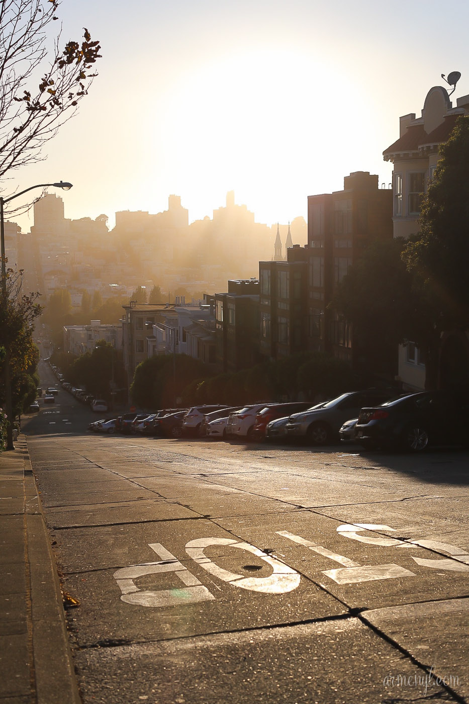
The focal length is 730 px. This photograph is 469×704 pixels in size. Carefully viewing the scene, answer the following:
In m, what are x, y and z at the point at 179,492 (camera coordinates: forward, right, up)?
(11.01, -0.83, -2.11)

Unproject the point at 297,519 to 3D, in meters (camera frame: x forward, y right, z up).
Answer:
(8.25, 0.71, -1.89)

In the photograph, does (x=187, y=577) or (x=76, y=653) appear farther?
(x=187, y=577)

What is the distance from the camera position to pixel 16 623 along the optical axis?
15.7 feet

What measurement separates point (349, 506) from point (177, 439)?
27103mm

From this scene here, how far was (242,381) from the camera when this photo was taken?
1946 inches

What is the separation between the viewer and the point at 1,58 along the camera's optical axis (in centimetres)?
976

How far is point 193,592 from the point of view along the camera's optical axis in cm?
557

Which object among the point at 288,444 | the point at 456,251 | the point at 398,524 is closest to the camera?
the point at 398,524

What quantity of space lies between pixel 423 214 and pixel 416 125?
14330 millimetres

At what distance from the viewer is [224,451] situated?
22.1 meters

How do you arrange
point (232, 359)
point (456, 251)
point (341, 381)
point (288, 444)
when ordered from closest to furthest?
point (456, 251), point (288, 444), point (341, 381), point (232, 359)

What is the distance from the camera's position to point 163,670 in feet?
13.8

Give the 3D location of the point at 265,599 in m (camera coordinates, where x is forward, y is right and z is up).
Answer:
(5.37, 0.22, -1.81)

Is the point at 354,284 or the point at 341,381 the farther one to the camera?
the point at 341,381

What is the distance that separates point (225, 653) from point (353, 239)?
42.1 metres

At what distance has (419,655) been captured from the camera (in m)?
4.32

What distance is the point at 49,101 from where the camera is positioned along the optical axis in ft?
33.0

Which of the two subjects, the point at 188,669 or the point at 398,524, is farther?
the point at 398,524

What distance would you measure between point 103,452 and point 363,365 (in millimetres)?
23279

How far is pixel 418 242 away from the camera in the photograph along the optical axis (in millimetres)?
21484

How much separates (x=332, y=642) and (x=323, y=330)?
44695 mm

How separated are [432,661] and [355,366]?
40.2 meters
